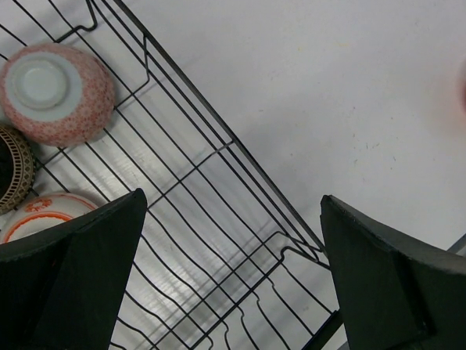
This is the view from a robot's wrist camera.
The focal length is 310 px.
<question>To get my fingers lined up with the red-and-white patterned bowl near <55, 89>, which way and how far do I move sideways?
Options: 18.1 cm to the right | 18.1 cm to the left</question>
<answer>18.1 cm to the left</answer>
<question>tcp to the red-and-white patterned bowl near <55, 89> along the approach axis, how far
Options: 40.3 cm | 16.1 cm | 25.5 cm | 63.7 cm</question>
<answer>16.1 cm</answer>
